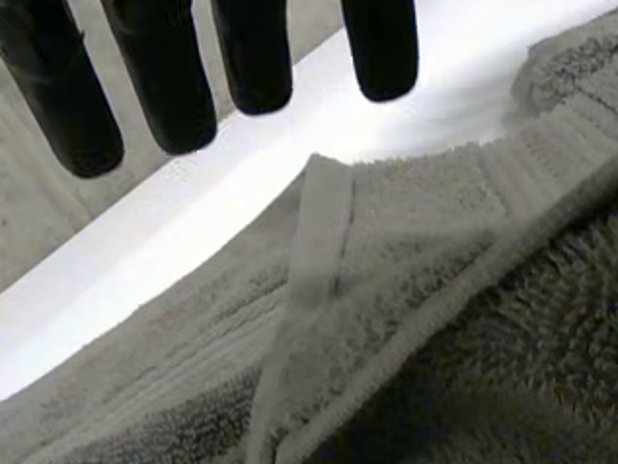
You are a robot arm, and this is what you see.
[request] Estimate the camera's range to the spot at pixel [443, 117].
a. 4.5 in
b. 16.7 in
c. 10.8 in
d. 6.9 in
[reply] b.
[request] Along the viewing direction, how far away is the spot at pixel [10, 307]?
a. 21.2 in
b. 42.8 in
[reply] a.
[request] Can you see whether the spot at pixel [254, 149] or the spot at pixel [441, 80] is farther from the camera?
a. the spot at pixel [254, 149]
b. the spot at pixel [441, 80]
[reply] a.
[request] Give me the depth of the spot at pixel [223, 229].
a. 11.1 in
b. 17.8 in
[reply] b.
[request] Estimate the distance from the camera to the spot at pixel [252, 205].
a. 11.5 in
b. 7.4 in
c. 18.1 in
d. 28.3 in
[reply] c.
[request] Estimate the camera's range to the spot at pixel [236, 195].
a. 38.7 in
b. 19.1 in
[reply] b.
